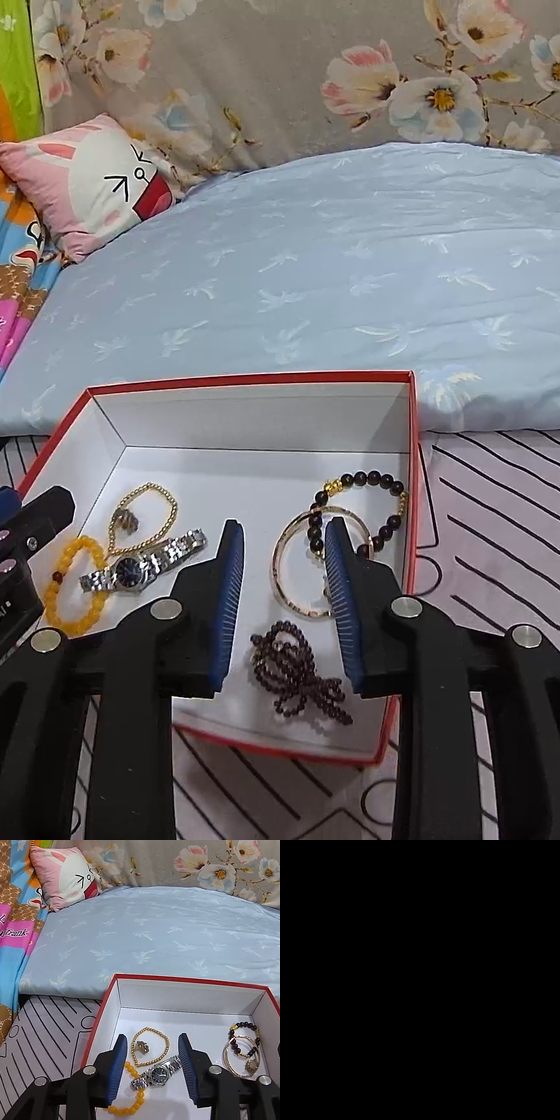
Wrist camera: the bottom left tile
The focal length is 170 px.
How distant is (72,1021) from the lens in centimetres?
24.2

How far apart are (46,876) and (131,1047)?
74.7 centimetres

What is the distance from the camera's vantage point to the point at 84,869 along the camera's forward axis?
0.69 m

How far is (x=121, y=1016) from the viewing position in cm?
25.0

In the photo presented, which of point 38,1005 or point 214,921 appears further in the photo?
point 214,921

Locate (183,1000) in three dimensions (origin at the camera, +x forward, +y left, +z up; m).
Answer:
(0.238, -0.062, -0.029)

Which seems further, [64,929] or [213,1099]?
[64,929]

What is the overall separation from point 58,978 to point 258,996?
32.6cm

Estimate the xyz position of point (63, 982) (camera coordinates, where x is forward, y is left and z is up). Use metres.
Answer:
(0.262, 0.127, -0.003)

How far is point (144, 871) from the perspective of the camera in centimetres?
80.7

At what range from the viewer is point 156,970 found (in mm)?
283

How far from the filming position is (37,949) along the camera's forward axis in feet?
1.17

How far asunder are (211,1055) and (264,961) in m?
0.28

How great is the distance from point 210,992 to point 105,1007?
0.469 ft

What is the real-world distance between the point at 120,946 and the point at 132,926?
114mm

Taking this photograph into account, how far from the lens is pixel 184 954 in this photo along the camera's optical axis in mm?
325

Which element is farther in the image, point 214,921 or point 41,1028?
point 214,921

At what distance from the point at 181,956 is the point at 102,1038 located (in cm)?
21.2

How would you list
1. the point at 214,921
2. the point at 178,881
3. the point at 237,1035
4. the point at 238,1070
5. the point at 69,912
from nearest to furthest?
the point at 238,1070 → the point at 237,1035 → the point at 214,921 → the point at 69,912 → the point at 178,881

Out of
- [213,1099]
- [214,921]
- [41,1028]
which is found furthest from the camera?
[214,921]

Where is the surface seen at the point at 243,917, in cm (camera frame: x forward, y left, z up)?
(59.9, -43.9, 28.1)

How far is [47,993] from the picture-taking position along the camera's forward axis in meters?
0.27

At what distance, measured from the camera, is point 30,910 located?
436 mm
